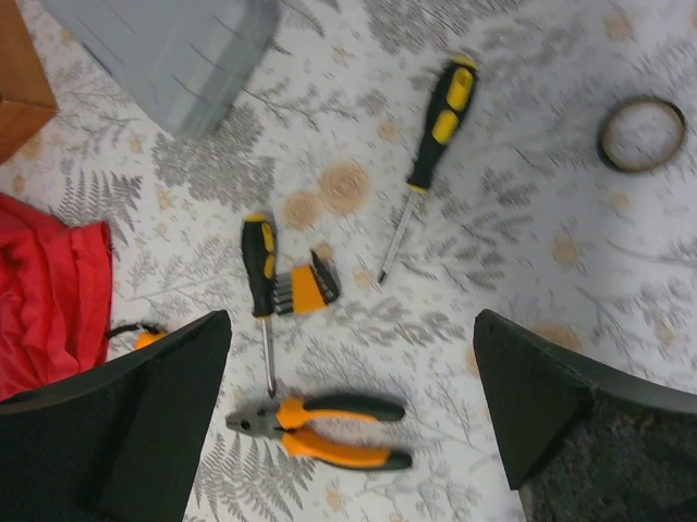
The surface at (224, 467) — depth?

About 40.2 cm.

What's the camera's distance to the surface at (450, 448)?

About 31.4 cm.

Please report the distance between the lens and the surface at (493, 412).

About 12.8 cm.

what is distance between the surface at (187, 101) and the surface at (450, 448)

About 31.8 cm.

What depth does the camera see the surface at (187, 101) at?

About 30.6 cm.

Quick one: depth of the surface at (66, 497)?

About 6.8 cm.

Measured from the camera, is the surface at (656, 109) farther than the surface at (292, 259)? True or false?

False.

